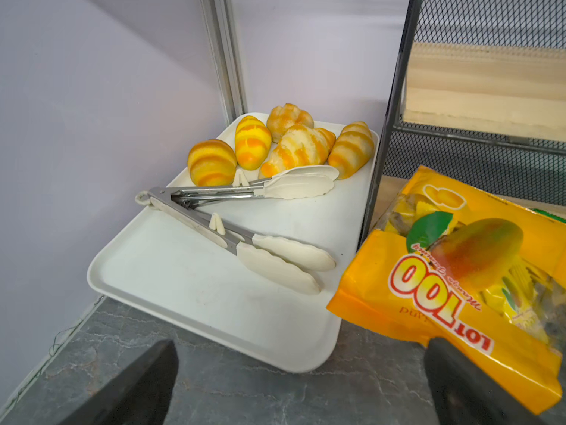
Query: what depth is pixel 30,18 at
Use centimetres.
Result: 21.2 centimetres
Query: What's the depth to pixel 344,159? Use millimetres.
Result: 355 millimetres
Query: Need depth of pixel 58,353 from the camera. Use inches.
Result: 9.3 inches
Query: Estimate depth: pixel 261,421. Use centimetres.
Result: 18.9 centimetres
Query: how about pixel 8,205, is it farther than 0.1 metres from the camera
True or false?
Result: true
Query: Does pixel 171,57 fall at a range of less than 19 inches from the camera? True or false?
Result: true
